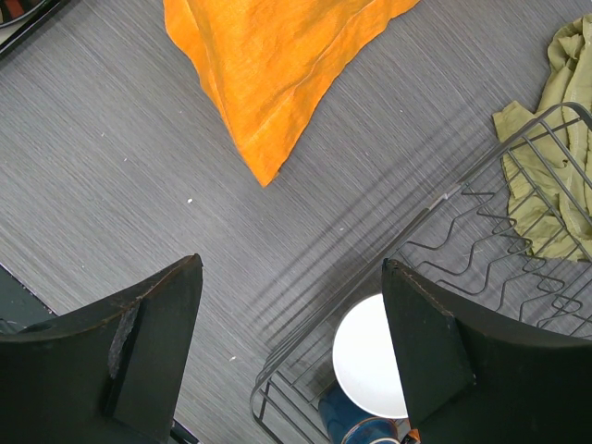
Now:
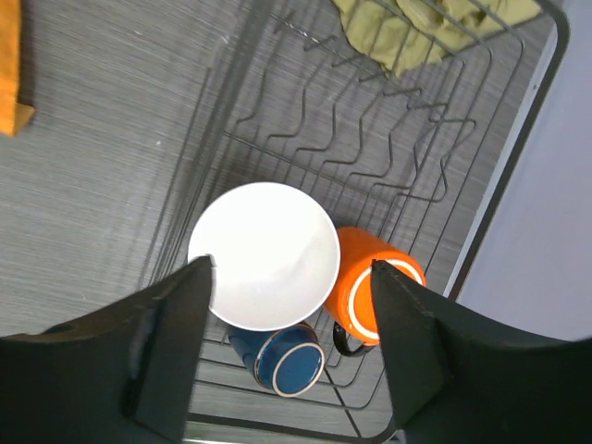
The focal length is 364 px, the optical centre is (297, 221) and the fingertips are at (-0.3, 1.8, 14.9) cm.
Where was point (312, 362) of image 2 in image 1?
out of view
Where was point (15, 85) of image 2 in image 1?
[284, 159]
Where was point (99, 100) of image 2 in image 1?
[320, 185]
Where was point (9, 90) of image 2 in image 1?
[280, 160]
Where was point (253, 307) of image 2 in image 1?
[358, 387]
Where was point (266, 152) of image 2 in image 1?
[415, 270]
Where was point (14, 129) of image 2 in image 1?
[267, 184]
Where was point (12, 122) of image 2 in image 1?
[270, 179]
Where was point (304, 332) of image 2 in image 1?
[391, 428]
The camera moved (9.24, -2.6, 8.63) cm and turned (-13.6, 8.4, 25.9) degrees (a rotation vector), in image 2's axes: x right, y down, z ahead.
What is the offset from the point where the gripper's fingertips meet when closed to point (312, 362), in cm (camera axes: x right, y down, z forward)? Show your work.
Same point in image 1: out of view, so can't triangulate
Estimated depth ~ 29.8 cm
Right of the camera = (x - centre x) * depth / focal length = (312 - 297) * 29.8 / 364 = 1.2 cm
Down from the camera = (y - centre y) * depth / focal length = (362 - 221) * 29.8 / 364 = 11.5 cm
Offset = (right, down, depth) - fingertips = (1.2, 11.5, 29.8) - (-0.3, 1.8, 14.9) = (1.5, 9.7, 14.9) cm
Would closing now pinch that exact spot? no
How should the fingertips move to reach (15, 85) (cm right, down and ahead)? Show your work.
Same point in image 1: (284, 159)
Lens distortion: small
Corrected for the turn = (284, 159) rotated by (13.6, -8.4, -25.9) degrees = (180, 91)
Parallax in x = 180 - 15 = 165 px
Pixels from centre = 180 - 297 = -117 px
Depth = (focal length * move right - pixels from centre * move ahead) / parallax = (364 * 9.24 - (-117) * 8.63) / 165 = (3363.36 - (-1009.71)) / 165 = 4373.07 / 165 = 26.5 cm
Right of the camera ~ -20.9 cm
Down from the camera ~ -10.1 cm
Offset = (right, down, depth) - fingertips = (-20.9, -10.1, 26.5) - (-0.3, 1.8, 14.9) = (-20.6, -11.9, 11.6) cm
Would closing now pinch that exact spot? no
